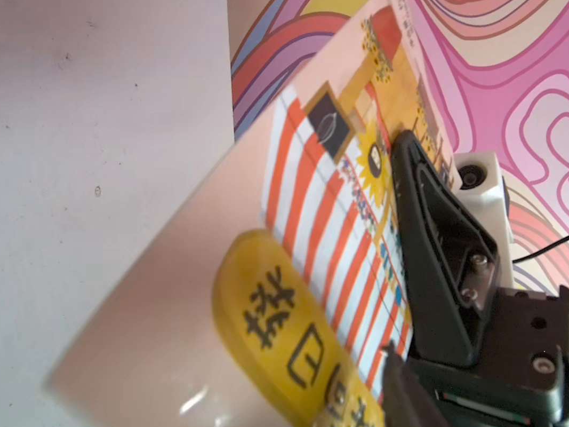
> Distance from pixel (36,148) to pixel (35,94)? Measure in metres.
0.025 metres
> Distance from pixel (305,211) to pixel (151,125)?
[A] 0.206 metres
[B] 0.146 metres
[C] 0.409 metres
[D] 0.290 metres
A
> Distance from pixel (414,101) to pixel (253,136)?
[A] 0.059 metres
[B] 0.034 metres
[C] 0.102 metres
C
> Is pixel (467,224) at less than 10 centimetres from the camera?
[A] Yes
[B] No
B
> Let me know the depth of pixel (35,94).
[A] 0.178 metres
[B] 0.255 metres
A
